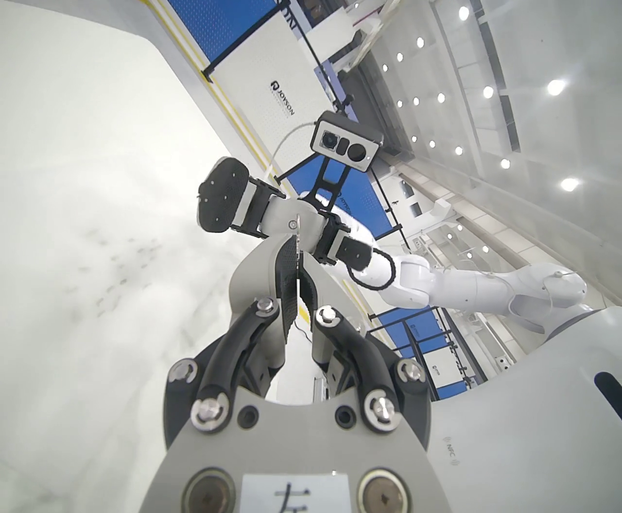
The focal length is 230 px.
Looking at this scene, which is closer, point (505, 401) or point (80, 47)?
point (80, 47)

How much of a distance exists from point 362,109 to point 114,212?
8.106 metres

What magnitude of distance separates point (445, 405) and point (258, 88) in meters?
3.054

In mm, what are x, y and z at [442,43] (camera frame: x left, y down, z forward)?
(-2880, -4391, 4412)

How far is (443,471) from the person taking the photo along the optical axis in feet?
1.028

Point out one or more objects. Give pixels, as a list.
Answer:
- key (298, 228)

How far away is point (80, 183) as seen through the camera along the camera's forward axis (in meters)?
0.221

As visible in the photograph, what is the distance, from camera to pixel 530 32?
286.4 cm

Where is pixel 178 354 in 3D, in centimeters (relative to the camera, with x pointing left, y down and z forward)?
(13.5, 10.5, 24.7)

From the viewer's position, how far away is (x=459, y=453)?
1.040ft

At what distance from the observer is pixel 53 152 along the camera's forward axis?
20.5 centimetres

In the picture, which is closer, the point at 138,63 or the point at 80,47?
the point at 80,47

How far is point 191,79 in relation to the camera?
7.479 ft

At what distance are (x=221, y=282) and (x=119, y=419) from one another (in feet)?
0.686

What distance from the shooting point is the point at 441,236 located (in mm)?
5917

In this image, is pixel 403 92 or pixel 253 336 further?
pixel 403 92

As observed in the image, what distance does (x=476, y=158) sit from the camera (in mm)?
5293

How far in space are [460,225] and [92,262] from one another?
22.920 ft
